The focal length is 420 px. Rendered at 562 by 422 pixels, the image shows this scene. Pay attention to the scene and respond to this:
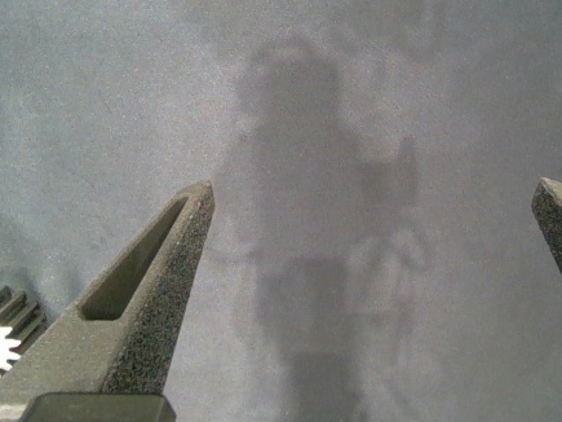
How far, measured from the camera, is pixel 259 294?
0.299 metres

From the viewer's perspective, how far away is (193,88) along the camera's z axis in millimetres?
256

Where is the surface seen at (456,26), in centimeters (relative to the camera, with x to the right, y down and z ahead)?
(10.8, -11.3, 24.5)

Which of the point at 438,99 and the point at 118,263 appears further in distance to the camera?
the point at 438,99

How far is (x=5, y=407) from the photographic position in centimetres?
6.7

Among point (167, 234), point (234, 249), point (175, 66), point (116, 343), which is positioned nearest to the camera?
point (116, 343)

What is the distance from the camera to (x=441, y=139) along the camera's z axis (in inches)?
10.47

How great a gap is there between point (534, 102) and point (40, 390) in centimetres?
29.6

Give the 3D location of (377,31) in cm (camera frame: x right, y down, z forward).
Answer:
(5.8, -10.8, 24.6)

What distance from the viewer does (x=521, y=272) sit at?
0.976 ft

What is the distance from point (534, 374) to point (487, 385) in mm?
41

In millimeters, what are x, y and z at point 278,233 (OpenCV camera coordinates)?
(-1, 15, 285)

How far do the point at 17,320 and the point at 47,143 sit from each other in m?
0.110

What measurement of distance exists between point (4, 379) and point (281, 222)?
0.707ft

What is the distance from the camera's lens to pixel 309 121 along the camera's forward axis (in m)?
0.262

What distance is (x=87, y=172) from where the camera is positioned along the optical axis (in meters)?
0.270

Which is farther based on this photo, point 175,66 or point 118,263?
point 175,66

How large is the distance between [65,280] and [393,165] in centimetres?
22.7

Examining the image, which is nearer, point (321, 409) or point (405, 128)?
point (405, 128)

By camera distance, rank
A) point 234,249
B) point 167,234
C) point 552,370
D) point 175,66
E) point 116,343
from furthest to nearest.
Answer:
point 552,370
point 234,249
point 175,66
point 167,234
point 116,343

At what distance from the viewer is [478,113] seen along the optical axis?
0.856 ft

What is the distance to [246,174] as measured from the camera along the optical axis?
0.272 meters
